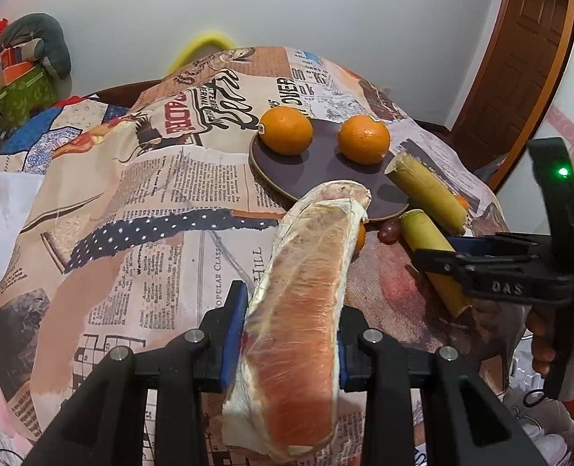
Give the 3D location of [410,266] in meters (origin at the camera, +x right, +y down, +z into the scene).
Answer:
(0.109, 0.030, 0.208)

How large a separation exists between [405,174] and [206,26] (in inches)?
55.58

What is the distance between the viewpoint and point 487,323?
16.7 centimetres

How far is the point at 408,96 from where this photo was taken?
1.689 m

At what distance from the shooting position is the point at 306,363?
75mm

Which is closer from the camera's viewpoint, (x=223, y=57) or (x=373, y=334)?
(x=373, y=334)

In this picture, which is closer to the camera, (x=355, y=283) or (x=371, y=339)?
(x=371, y=339)

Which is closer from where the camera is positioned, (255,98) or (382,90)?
(255,98)

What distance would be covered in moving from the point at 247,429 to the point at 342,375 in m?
0.040

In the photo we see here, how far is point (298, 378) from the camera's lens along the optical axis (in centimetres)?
7.3

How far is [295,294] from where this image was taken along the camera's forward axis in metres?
0.094

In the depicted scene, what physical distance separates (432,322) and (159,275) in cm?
20.8

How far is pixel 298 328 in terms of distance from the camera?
8.4 centimetres

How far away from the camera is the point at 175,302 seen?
0.508 ft

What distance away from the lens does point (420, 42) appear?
4.231 ft

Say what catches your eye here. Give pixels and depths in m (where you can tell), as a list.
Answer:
- newspaper-print tablecloth (159,212): 0.199 m
- wrapped pomelo wedge (297,325): 0.085 m
- wooden door (523,61)

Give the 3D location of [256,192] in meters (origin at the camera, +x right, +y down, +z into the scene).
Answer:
(-0.028, -0.038, 0.239)

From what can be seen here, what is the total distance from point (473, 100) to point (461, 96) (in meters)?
0.139
